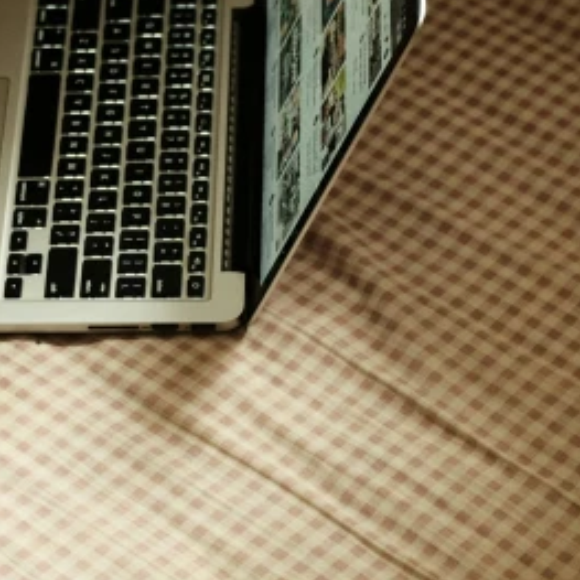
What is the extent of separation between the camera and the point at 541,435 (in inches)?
40.4

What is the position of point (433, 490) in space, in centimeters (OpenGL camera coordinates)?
(9, -12, -100)

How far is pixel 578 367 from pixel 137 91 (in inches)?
14.3

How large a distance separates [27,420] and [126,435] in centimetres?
6

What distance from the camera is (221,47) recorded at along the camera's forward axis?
1180 millimetres

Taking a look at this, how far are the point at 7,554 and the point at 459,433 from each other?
29 cm

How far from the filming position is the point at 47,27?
3.94ft

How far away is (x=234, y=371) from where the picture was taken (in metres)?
1.05

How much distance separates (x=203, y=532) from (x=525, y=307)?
0.27 meters

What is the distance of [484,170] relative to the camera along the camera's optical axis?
1152 millimetres

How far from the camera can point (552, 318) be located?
1.08 metres

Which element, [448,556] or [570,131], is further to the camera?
[570,131]

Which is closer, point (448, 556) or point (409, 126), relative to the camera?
point (448, 556)

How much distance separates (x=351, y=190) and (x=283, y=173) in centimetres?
11

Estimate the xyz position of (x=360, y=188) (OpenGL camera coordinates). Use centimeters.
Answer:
(5, 7, -115)

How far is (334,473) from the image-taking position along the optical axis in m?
1.01

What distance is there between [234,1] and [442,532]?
1.46ft

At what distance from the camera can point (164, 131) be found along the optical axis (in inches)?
44.5

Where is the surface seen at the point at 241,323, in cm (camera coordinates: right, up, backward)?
(-3, -2, -107)

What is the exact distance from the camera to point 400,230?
112 cm
